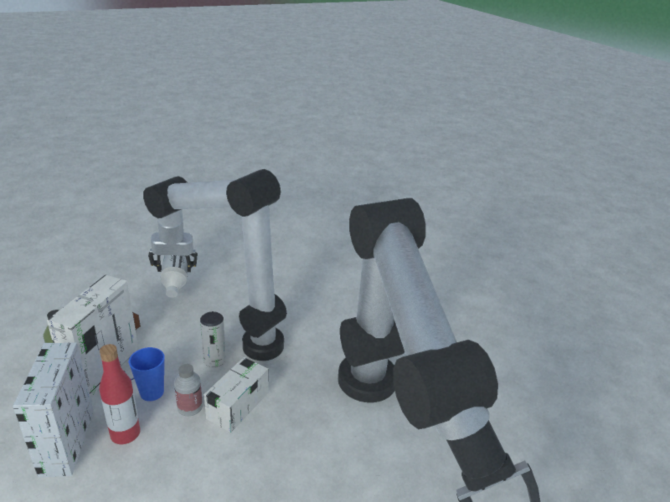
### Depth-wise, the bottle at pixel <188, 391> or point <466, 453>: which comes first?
Point <466, 453>

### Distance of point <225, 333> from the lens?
1451 mm

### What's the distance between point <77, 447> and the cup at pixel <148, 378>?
183 mm

